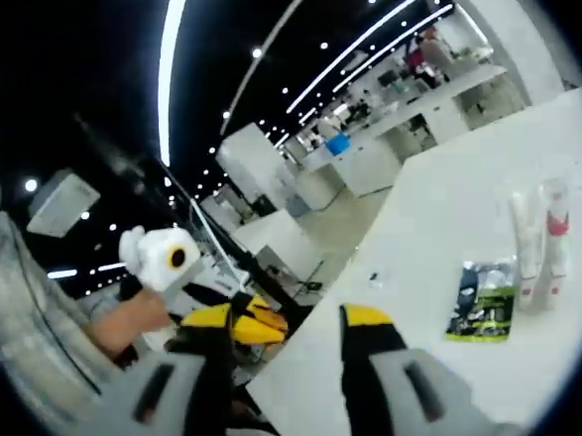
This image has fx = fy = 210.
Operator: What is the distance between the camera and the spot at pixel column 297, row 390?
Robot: About 304 mm.
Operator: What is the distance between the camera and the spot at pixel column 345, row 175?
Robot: About 2886 mm.
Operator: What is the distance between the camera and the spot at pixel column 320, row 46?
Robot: About 2882 mm.
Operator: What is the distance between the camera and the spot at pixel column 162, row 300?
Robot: About 184 mm.
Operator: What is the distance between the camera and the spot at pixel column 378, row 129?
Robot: About 2468 mm.
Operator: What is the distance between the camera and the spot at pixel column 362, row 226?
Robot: About 2257 mm.
